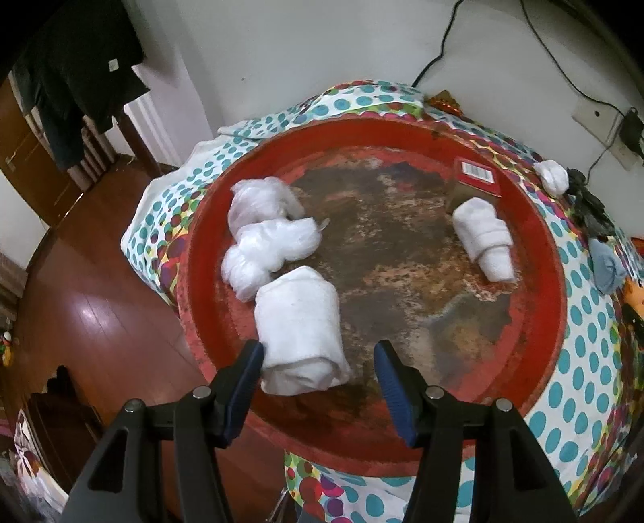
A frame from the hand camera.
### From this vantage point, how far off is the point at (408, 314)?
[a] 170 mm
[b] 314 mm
[a]

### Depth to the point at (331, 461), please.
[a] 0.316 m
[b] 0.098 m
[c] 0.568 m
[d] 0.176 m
[b]

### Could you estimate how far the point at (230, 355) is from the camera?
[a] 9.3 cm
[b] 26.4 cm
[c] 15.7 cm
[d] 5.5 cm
[c]

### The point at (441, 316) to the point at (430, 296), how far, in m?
0.018 m

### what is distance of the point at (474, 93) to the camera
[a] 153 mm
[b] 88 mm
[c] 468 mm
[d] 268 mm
[d]

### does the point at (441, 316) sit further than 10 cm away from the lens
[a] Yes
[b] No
[a]

